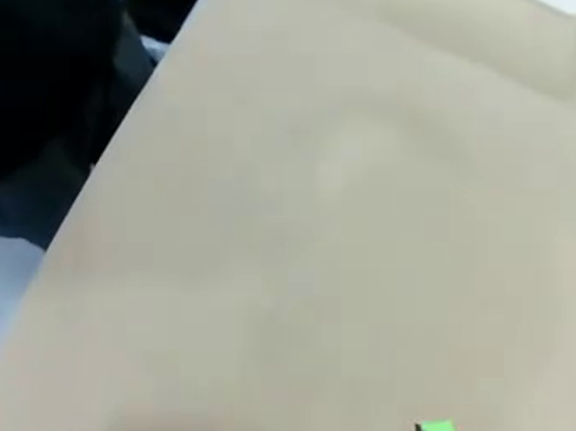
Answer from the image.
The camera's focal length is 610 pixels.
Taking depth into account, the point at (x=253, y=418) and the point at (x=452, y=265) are 211 mm apart.
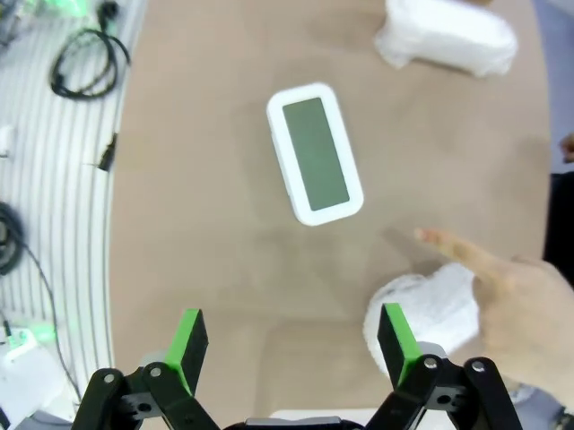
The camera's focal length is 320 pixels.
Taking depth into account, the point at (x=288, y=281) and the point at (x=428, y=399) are 290 mm apart.
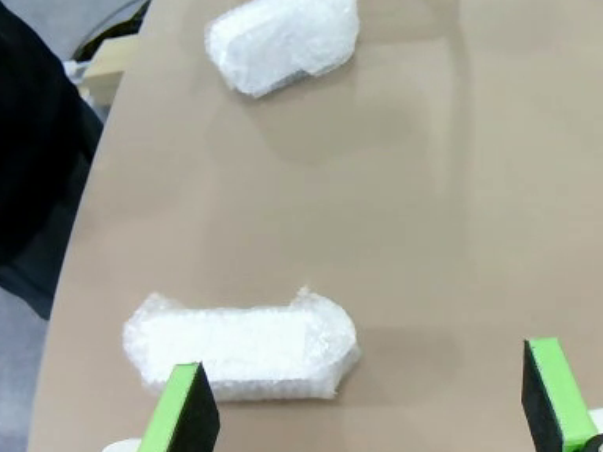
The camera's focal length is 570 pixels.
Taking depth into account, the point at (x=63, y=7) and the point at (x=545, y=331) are 2470 mm apart.
